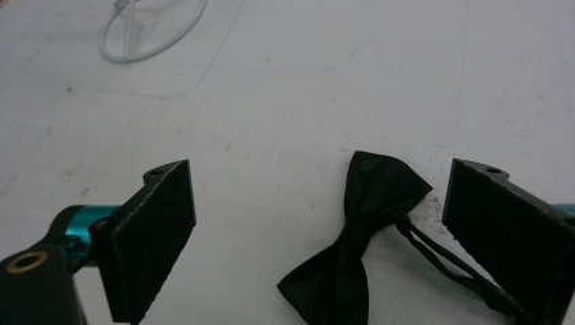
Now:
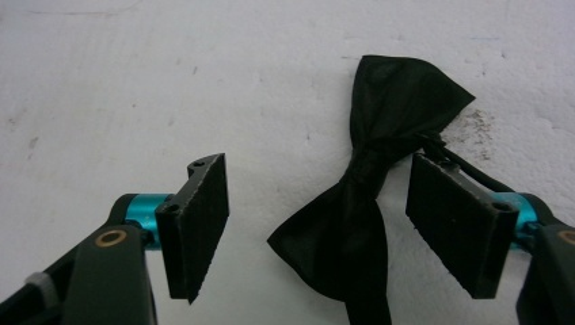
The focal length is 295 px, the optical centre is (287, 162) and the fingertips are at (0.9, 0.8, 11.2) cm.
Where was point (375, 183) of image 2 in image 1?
[361, 246]
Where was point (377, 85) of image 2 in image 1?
[364, 174]
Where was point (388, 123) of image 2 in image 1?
[371, 202]
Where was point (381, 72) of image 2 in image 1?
[368, 164]
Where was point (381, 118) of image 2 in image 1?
[367, 198]
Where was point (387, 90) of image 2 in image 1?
[371, 177]
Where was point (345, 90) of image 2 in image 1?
[341, 173]
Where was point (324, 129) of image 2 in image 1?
[325, 202]
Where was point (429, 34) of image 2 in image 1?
[403, 139]
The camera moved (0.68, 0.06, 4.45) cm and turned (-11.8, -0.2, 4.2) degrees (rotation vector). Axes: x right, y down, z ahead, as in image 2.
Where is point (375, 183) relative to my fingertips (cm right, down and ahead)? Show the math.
Match in image 1: (361, 246)
Lens distortion: small
Corrected for the turn = (361, 246) rotated by (11.8, 0.2, -4.2) degrees = (363, 178)
Shift in x = 363 - 375 = -12 px
Pixels from centre = 363 - 287 = 76 px
Depth = (focal length * move right - pixels from centre * move ahead) / shift = (295 * 0.68 - 76 * 4.45) / (-12) = (200.6 - 338.2) / (-12) = -137.6 / (-12) = 11.5 cm
Right of the camera = (x - centre x) * depth / focal length = (375 - 287) * 11.5 / 295 = 3.4 cm
Down from the camera = (y - centre y) * depth / focal length = (183 - 162) * 11.5 / 295 = 0.8 cm
Offset = (right, down, depth) - fingertips = (3.4, 0.8, 11.5) - (0.9, 0.8, 11.2) = (2.5, 0.0, 0.3) cm
Between the fingers? maybe
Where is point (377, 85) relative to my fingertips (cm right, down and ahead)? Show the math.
Match in image 1: (364, 174)
Lens distortion: small
Corrected for the turn = (364, 174) rotated by (11.8, 0.2, -4.2) degrees = (365, 107)
Shift in y = 107 - 85 = 22 px
Pixels from centre = 107 - 162 = -55 px
Depth = (focal length * move down - pixels from centre * move ahead) / shift = (295 * 0.06 - (-55) * 4.45) / 22 = (17.7 - (-244.75)) / 22 = 262.45 / 22 = 11.9 cm
Right of the camera = (x - centre x) * depth / focal length = (377 - 287) * 11.9 / 295 = 3.6 cm
Down from the camera = (y - centre y) * depth / focal length = (85 - 162) * 11.9 / 295 = -3.1 cm
Offset = (right, down, depth) - fingertips = (3.6, -3.1, 11.9) - (0.9, 0.8, 11.2) = (2.7, -3.9, 0.7) cm
Between the fingers? no
